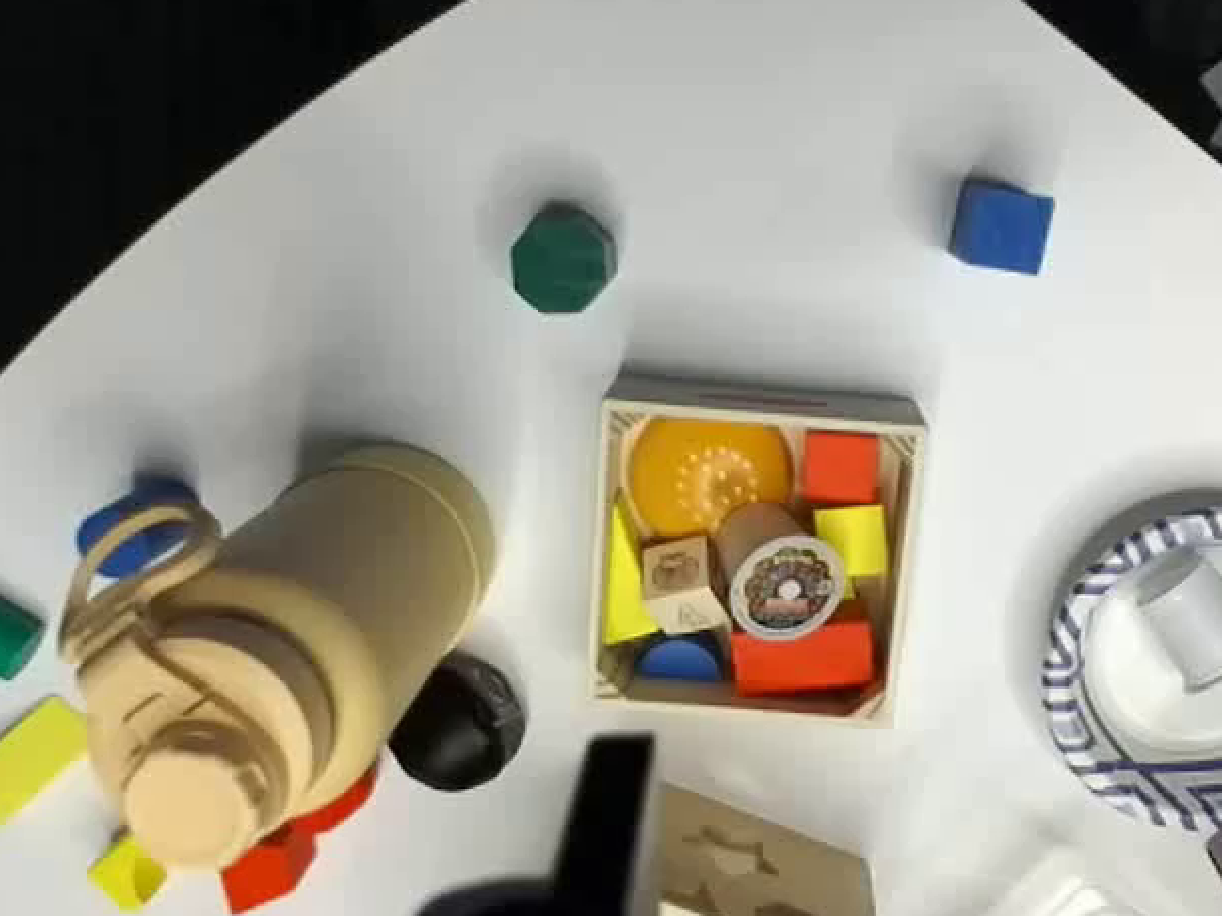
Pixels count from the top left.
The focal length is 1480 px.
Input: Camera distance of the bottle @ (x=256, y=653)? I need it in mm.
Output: 443 millimeters.
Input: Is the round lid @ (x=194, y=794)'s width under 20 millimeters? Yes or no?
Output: No.
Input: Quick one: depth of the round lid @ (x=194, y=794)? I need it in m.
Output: 0.424 meters.
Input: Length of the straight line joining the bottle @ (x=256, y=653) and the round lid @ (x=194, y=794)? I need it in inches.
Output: 1.8 inches.
